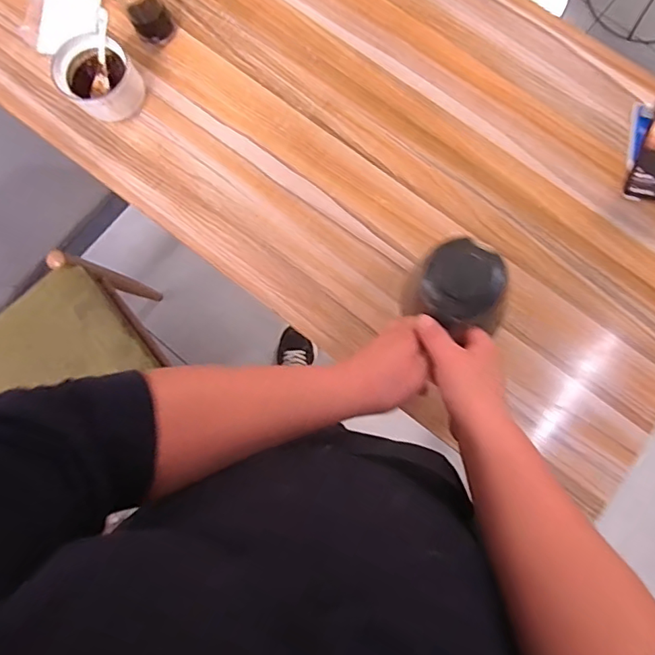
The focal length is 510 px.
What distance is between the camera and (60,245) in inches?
57.42

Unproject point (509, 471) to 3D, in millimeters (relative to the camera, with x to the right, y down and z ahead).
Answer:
(137, 106, 373)

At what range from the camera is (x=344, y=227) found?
68.5 centimetres

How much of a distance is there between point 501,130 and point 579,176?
4.90 inches

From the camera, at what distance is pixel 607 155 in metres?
0.646

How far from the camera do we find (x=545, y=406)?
2.025ft

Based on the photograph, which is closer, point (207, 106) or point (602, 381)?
point (602, 381)

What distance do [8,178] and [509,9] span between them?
1.176 meters

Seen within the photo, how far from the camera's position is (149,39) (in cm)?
74.3

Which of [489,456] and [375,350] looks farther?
[375,350]

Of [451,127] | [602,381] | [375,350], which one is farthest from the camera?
[451,127]

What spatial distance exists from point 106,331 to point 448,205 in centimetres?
71.6

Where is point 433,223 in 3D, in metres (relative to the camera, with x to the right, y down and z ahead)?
(0.144, -0.141, 0.668)

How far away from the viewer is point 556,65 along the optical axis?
0.692 m

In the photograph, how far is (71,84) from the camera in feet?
2.325

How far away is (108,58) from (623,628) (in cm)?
82.3

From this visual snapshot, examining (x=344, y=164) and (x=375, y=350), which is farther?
(x=344, y=164)

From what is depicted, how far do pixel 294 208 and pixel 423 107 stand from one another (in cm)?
23.1

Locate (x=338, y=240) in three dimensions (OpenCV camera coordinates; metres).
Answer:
(0.018, -0.117, 0.684)

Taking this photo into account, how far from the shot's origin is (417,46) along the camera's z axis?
720mm

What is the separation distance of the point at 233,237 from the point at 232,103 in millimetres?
195

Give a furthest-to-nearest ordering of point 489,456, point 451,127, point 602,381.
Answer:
point 451,127
point 602,381
point 489,456

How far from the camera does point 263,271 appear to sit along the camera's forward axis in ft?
2.262
